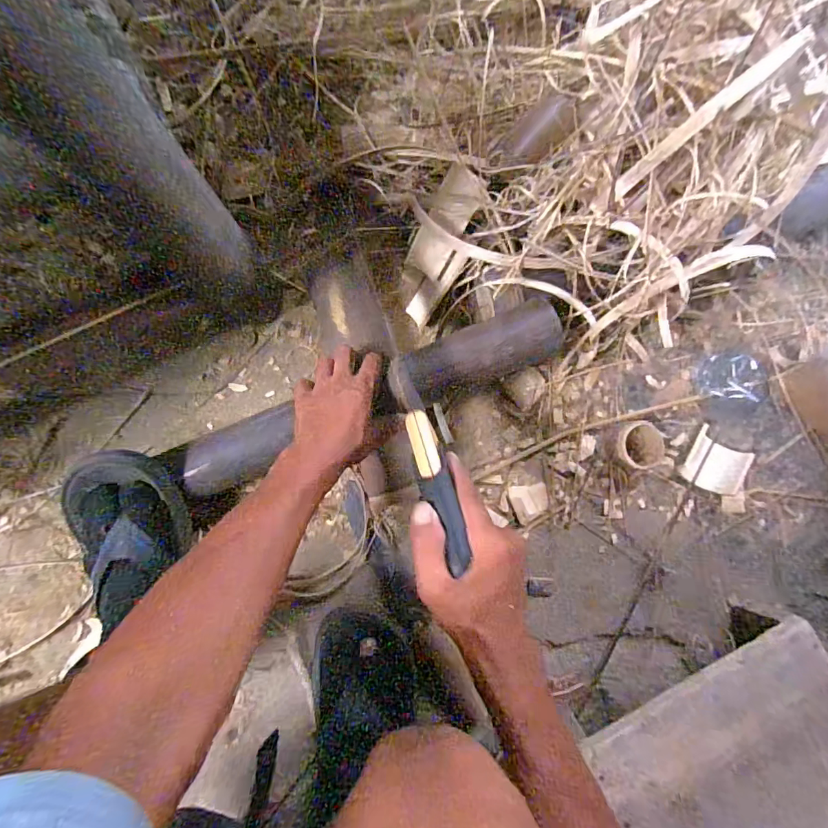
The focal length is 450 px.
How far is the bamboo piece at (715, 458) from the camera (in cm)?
58.1
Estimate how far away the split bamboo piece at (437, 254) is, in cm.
55.5
